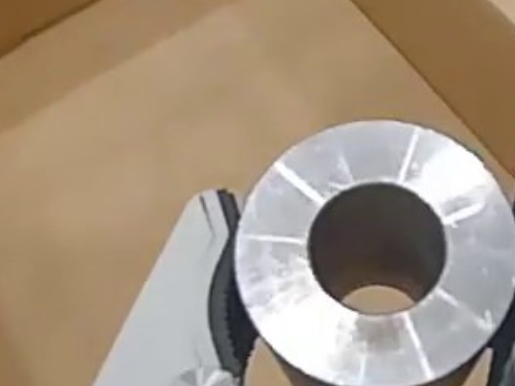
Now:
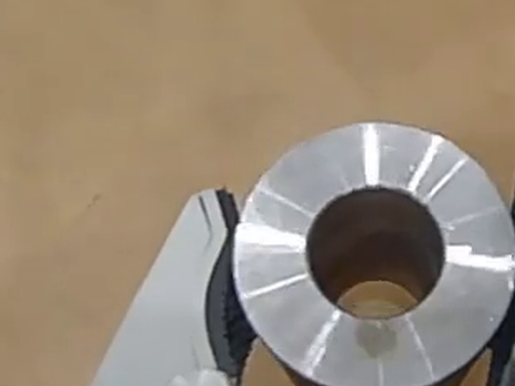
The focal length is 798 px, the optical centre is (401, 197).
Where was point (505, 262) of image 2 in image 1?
moved
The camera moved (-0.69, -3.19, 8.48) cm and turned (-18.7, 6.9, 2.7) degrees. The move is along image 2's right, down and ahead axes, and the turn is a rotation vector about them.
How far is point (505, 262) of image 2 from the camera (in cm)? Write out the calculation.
Match in image 1: it moved, so can't triangulate
Estimated depth ≈ 10.9 cm
